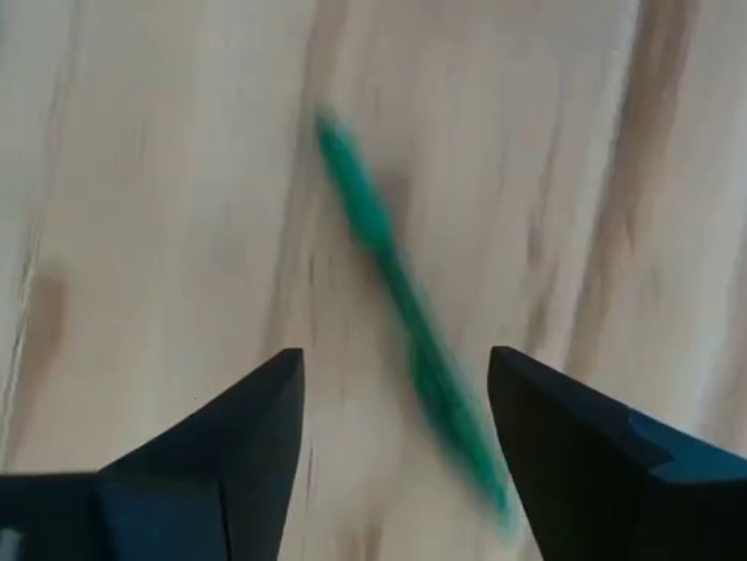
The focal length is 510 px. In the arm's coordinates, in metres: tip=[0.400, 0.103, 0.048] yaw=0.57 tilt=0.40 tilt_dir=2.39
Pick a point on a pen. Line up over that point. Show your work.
Pen: pixel (434, 376)
Spot straight below the gripper: (406, 344)
Gap right in the picture ≈ 0.009 m
Gap up in the picture ≈ -0.010 m
Picture right, in the arm's axes = (cos(yaw), sin(yaw)) = (cos(0.57), sin(0.57)) = (0.842, 0.540)
Picture up, in the arm's axes = (-sin(yaw), cos(yaw)) = (-0.540, 0.842)
Move = gap right · picture right + gap up · picture up = 0.009 · (0.842, 0.540) + (-0.010) · (-0.540, 0.842) = (0.013, -0.004) m
Target = tip + move = (0.400, 0.103) + (0.013, -0.004) = (0.413, 0.099) m
Length of the move = √(0.013² + (-0.004)²) = 0.014 m
Lined up before the move (within 0.02 m)? 0.014 < 0.02, so yes
